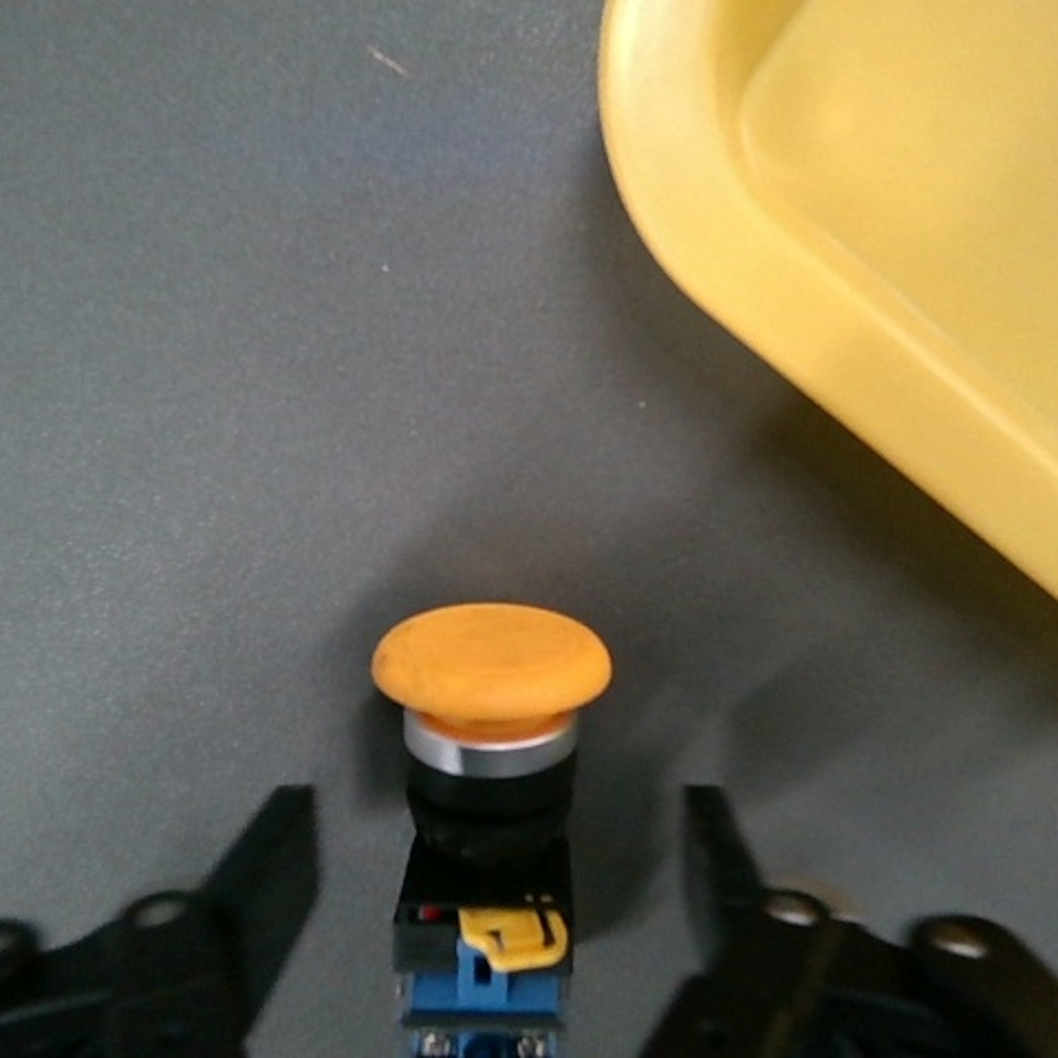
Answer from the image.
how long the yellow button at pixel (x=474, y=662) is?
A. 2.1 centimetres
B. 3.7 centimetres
B
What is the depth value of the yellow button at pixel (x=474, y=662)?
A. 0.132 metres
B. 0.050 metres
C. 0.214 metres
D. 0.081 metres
A
